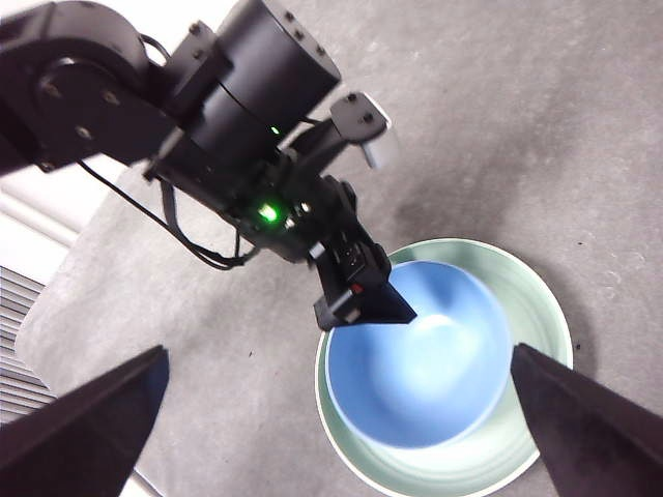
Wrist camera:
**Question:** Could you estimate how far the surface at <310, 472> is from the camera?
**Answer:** approximately 15.0 in

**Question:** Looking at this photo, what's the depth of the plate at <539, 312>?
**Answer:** approximately 13.5 in

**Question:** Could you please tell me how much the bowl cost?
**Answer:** I'm sorry, but the photo can't show how much the bowl cost.

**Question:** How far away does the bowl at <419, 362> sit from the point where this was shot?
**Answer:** approximately 14.9 in

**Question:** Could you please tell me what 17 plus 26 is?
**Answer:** It is 43.

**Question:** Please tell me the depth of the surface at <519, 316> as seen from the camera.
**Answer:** approximately 14.0 in

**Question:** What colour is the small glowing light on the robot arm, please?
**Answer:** The small glowing light on the robot arm is green.

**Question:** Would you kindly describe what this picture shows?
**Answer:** A black robot arm reaches towards a blue bowl resting in a pale dish on a grey surface.

